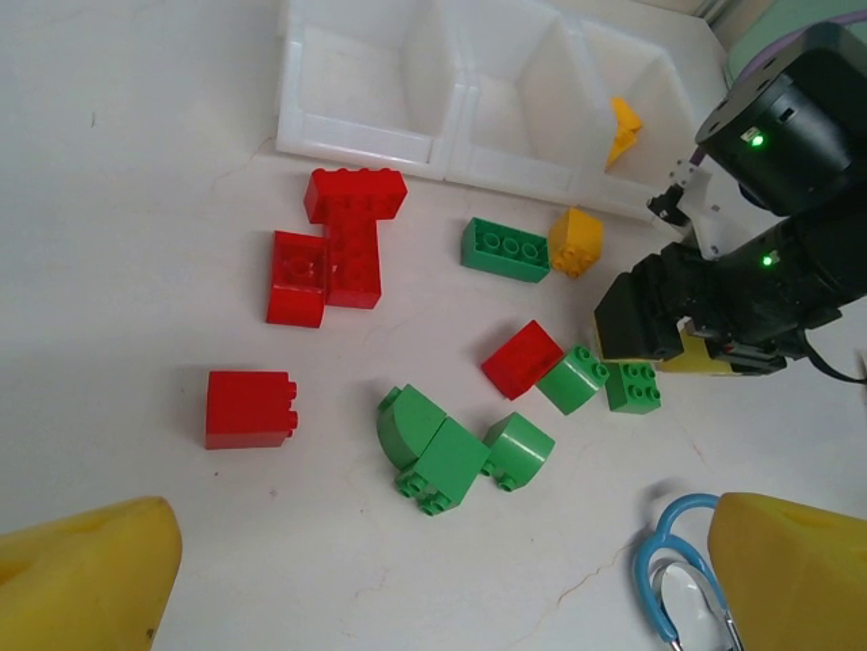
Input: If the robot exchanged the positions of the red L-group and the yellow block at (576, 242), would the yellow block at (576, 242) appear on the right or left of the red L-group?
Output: left
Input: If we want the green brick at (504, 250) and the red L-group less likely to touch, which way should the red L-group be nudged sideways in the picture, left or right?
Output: left
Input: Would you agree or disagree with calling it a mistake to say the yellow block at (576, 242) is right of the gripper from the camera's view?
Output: disagree
